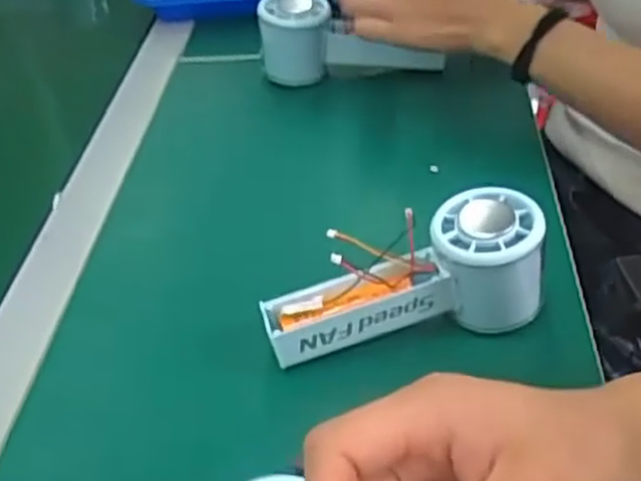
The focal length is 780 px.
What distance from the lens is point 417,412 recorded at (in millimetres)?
250

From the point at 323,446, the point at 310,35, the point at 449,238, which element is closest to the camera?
the point at 323,446

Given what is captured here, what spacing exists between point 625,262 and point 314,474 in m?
0.156

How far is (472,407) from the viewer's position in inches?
9.91

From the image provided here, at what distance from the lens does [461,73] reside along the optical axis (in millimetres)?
650

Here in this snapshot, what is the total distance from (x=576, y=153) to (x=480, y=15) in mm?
180

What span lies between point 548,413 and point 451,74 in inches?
17.45

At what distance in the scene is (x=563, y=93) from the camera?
1.730 ft

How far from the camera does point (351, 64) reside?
64.5cm

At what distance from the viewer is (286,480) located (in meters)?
0.290

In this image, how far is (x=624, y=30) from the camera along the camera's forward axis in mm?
564

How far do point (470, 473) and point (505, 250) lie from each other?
0.503 feet

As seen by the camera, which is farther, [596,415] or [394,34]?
[394,34]

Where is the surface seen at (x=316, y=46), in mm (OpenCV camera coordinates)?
(-3, -156, 632)

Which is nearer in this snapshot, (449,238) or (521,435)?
(521,435)

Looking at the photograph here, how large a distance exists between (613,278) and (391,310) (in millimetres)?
122

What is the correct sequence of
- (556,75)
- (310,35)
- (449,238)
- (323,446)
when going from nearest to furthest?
(323,446) → (449,238) → (556,75) → (310,35)

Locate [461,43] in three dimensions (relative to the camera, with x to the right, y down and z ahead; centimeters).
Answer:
(10.1, -14.1, 55.5)

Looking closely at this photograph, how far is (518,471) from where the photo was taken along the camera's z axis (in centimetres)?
23.8

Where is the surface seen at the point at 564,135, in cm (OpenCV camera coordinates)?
(21.4, -9.2, 67.4)

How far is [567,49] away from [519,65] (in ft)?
0.124

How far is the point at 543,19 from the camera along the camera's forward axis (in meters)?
0.530

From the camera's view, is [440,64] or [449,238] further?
[440,64]
